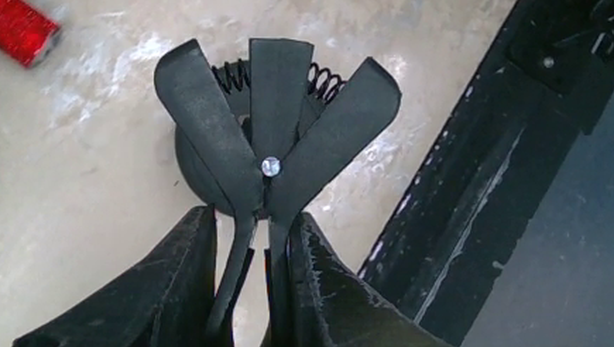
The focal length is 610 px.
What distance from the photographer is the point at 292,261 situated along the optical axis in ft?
0.371

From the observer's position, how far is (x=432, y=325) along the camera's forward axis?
1.740ft

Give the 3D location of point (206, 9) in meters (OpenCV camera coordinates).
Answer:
(-0.079, -0.129, 0.463)

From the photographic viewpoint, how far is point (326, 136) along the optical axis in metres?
0.125

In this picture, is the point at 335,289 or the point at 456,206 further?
the point at 456,206

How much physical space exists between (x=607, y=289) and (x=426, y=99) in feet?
0.820

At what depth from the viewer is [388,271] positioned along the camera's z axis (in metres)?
0.520

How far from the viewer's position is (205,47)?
465mm

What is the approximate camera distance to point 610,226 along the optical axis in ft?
1.882

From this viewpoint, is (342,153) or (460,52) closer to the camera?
(342,153)

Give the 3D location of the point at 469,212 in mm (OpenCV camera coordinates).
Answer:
(140, 33, 535)

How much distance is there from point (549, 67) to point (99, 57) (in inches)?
15.12

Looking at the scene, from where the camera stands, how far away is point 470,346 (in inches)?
21.35

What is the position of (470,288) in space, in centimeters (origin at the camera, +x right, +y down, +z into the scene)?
(14.1, 9.8, 53.8)

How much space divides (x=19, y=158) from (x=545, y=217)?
0.442 metres

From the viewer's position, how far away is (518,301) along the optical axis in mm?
552

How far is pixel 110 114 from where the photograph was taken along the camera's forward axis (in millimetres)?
450

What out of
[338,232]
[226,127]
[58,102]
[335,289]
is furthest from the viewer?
[338,232]

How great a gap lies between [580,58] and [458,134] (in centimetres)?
13.8

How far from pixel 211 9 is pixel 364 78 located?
14.43 inches

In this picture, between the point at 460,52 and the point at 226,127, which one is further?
the point at 460,52

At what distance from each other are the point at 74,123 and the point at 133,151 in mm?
48

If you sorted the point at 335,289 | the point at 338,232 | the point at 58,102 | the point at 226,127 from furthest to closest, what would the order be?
the point at 338,232 → the point at 58,102 → the point at 226,127 → the point at 335,289
